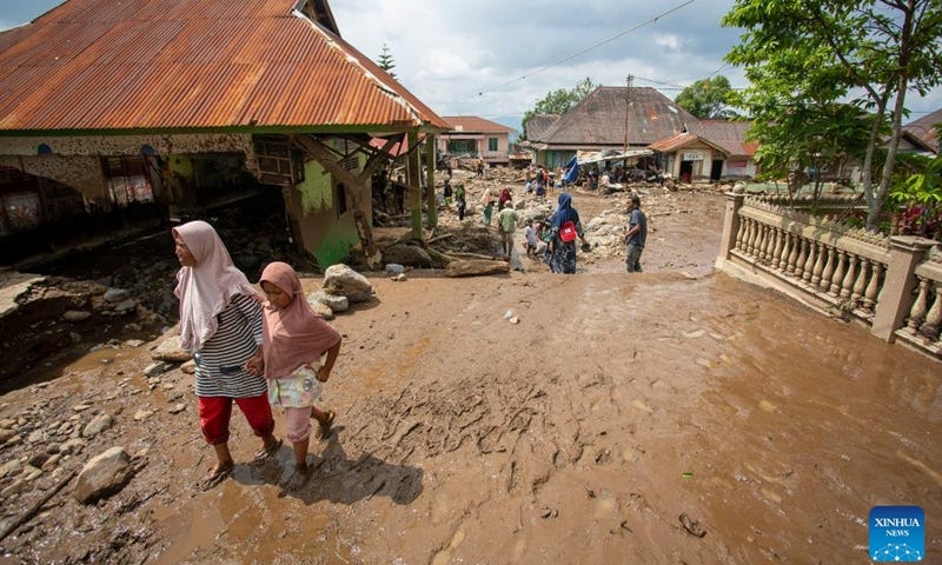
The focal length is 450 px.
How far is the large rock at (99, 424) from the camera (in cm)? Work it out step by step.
Endpoints: (81, 433), (113, 417)
True span ≈ 29.3 cm
Span in the image = √((113 − 81)² + (433 − 417)²) = 36 px
Depth = focal length × true span ÷ span in the image = 450 × 29.3 ÷ 36 = 366.2 cm
